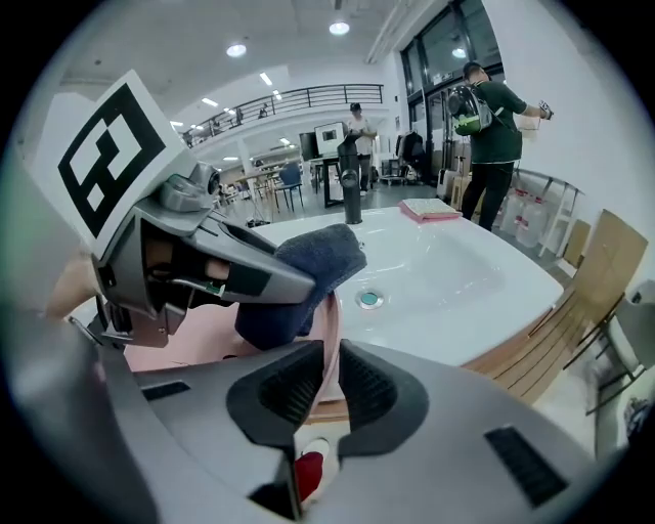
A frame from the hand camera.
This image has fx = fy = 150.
If I drew a straight line from the cloth near (306, 265) to the spot at pixel (207, 151), how long would it be? Use a full sentence.
Answer:
Taking depth into account, the cloth near (306, 265) and the spot at pixel (207, 151) are 6.11 m apart.
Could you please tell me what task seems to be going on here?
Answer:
Someone seems to be handling a dark blue cloth with grippers beside a white basin.
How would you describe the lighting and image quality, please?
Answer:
Brightly lit, with fisheye distortion and dark corners.
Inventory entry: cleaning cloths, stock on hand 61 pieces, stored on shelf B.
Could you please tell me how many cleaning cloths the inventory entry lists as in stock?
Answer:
The entry lists 61 pieces in stock.
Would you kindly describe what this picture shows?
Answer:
A wide-angle view from a gripper shows another gripper with a black-and-white marker next to a dark blue cloth and a white basin, with two people standing in a large indoor space behind.
Find the distance between the spot at pixel (446, 246) and the camera. Use a full sentence.
Answer:
The distance between the lens and the spot at pixel (446, 246) is 0.27 m.
